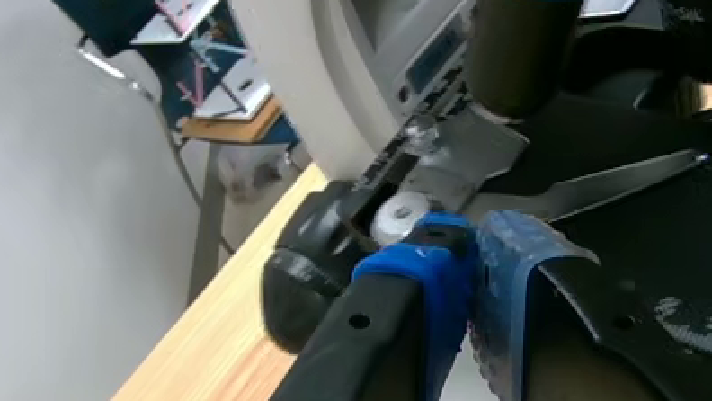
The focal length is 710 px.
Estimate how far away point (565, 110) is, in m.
0.179
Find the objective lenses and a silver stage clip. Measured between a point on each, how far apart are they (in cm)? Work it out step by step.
Objective lenses: pixel (522, 44), depth ≈ 14.2 cm
Silver stage clip: pixel (621, 180), depth ≈ 15.6 cm
Difference in the image plane ≈ 3.5 cm
Depth difference = 15.6 - 14.2 = 1.4 cm
Distance = √(difference in the image plane² + depth difference²) = √(3.5² + 1.4²) = 3.8 cm
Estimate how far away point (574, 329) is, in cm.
9.6
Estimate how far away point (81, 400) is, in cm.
126.8
